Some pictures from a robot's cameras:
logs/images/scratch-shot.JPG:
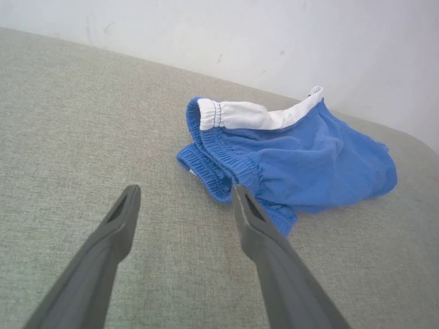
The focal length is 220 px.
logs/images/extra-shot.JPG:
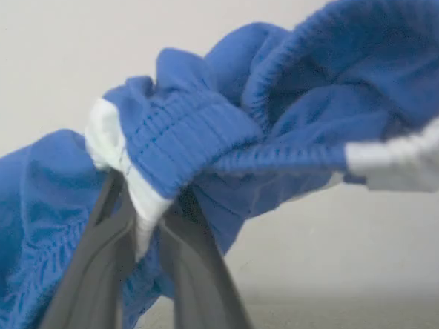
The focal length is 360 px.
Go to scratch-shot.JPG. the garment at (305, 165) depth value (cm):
19.0
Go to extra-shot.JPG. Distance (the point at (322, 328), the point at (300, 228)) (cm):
12.7
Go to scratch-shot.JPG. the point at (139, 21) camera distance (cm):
41.9
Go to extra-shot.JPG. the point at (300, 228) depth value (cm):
53.6
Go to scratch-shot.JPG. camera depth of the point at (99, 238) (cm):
6.9
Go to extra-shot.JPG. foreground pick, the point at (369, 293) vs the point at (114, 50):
point at (114, 50)
